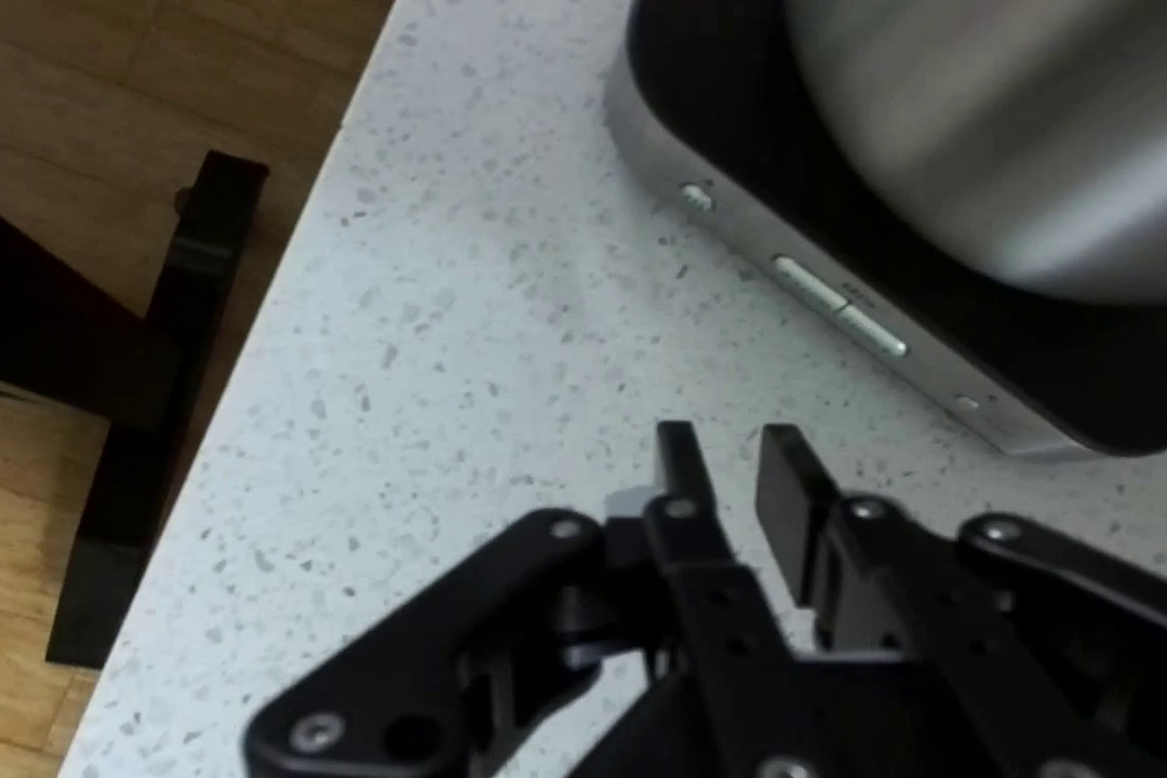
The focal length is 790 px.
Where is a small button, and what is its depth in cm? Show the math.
Position in the image: (849, 314)
Endpoints: (843, 309), (906, 355)
Size in the image = sqrt((906 - 843)^2 + (355 - 309)^2) = 78 px
True size: about 2.0 cm
Distance = focal length * true size / size in the image = 790 * 2.0 / 78 = 20.3 cm
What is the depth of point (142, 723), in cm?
17.4
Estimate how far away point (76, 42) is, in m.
1.077
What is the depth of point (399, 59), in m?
0.210
